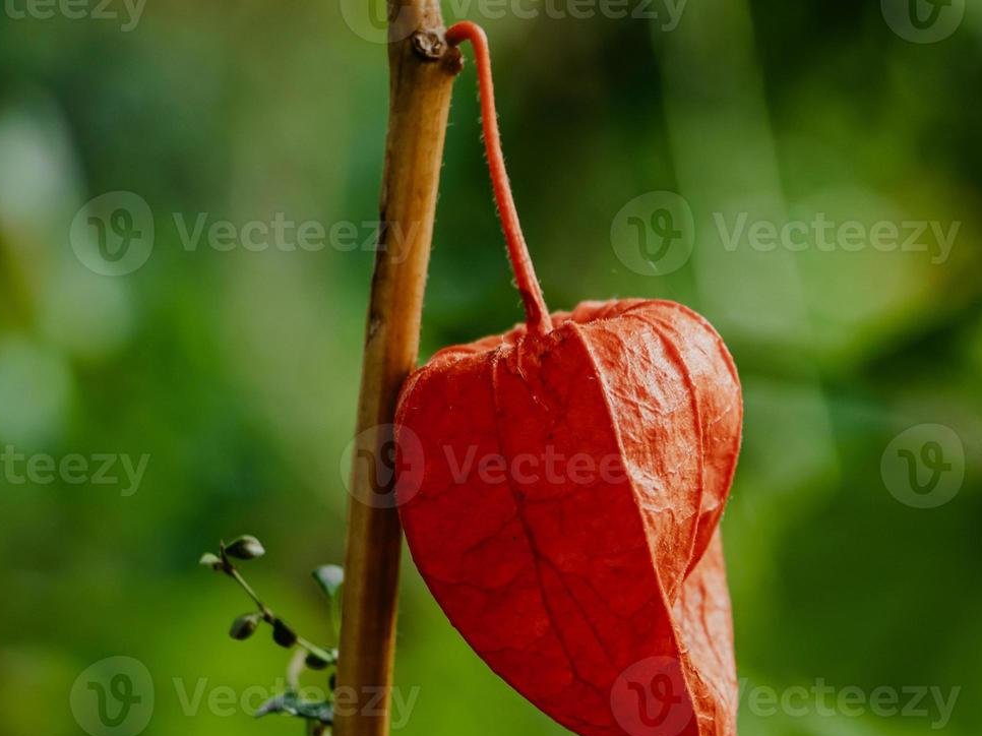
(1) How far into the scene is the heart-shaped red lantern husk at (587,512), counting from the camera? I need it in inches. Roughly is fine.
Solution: About 8 in
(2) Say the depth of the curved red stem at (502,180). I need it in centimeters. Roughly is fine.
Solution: About 21 cm
